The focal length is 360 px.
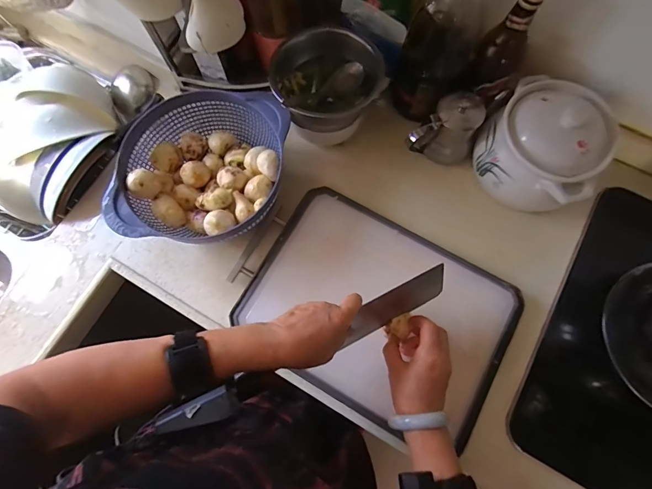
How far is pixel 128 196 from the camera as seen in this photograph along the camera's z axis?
0.520 meters

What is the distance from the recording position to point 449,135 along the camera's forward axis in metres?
0.565

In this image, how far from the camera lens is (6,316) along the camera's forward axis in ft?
1.883

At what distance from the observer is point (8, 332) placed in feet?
1.854

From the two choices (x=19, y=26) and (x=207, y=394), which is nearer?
(x=207, y=394)

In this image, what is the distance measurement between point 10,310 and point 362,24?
706 mm

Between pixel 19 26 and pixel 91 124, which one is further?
pixel 19 26

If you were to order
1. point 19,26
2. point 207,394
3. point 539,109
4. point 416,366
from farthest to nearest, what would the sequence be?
point 19,26, point 539,109, point 416,366, point 207,394

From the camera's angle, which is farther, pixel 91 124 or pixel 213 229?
pixel 91 124

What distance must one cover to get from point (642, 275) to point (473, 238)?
0.794ft

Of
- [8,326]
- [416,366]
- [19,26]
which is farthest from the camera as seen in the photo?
[19,26]

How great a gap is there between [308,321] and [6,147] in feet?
2.253

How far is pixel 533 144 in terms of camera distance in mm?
508

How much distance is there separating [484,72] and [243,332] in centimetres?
49.1

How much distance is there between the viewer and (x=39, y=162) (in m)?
0.575

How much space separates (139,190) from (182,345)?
0.277m

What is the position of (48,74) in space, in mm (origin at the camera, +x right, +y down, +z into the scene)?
(-471, -289, 612)

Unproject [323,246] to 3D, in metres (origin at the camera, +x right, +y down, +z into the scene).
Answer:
(-0.005, 0.004, 0.570)

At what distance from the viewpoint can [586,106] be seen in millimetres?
486

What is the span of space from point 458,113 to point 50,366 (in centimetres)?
57.6

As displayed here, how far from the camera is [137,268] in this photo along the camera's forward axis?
58.7cm

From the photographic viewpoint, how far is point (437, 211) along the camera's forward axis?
59.8cm

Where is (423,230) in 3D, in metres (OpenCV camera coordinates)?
(0.162, -0.022, 0.601)
